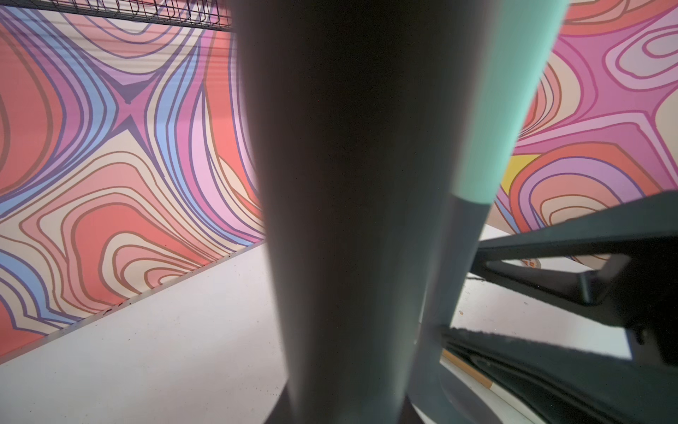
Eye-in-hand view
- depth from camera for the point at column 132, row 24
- 33.0 cm
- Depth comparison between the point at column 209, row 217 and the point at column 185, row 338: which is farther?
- the point at column 209, row 217
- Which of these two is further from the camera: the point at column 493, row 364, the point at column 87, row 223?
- the point at column 87, row 223
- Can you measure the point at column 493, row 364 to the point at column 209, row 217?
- 51.3 cm
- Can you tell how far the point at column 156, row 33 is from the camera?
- 35.0 cm
